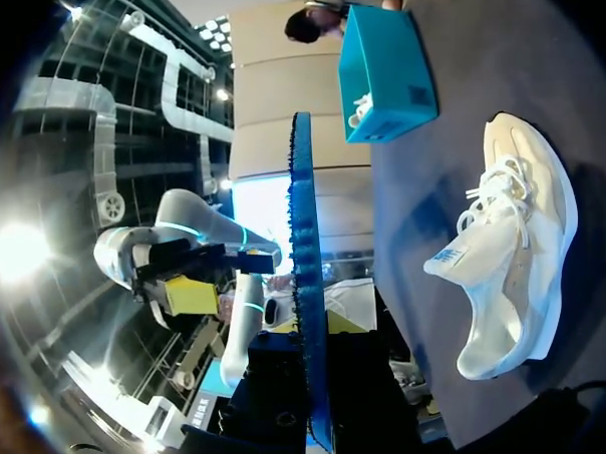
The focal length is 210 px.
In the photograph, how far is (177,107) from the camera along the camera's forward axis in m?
4.393

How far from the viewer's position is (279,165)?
198.8 cm

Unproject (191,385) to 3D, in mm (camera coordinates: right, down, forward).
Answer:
(-3950, 5275, 4906)

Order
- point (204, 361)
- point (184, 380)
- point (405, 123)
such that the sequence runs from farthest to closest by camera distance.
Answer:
point (204, 361)
point (184, 380)
point (405, 123)

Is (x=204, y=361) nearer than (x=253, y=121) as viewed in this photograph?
No

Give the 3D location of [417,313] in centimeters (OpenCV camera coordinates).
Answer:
(31.4, 23.8, 48.7)

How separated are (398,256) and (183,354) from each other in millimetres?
7735

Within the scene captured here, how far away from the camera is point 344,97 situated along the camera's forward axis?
0.636 metres

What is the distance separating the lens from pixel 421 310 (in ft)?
1.524

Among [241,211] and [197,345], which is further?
[197,345]

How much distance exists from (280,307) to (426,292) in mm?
807

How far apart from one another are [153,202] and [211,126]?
2.953m

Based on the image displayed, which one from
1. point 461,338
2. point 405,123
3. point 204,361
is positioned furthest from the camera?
point 204,361

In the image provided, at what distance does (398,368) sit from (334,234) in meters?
1.665

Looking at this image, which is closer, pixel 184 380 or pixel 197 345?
pixel 184 380

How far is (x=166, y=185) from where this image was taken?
196.43 inches

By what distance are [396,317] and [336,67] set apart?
7.812ft

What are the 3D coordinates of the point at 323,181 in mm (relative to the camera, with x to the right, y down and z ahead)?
(192, -429, 1971)

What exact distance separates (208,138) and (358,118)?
6.758m

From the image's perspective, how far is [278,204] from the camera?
6.385ft

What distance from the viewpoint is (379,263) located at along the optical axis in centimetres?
89.3

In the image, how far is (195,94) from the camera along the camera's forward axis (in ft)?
16.419

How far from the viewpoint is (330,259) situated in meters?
2.311
